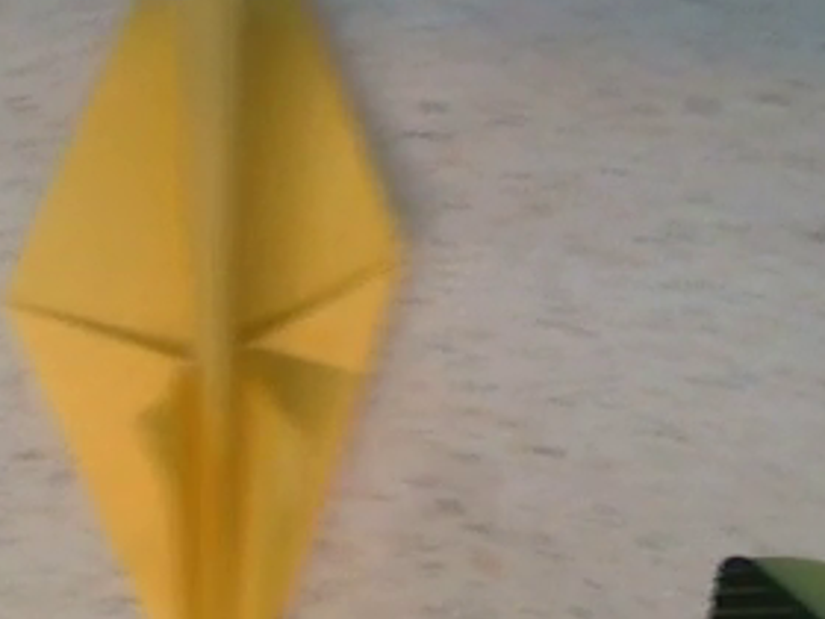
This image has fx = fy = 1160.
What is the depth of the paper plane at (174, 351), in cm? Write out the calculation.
Real size ≈ 9.4 cm
Endpoints: (10, 295), (353, 413)
Size in the image = √((353 - 10)² + (413 - 295)²) = 363 px
Depth = focal length × real size / size in the image = 1160 × 9.4 / 363 = 30.0 cm
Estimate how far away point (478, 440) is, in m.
0.293
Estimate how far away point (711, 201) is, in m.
0.302
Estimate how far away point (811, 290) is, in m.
0.294
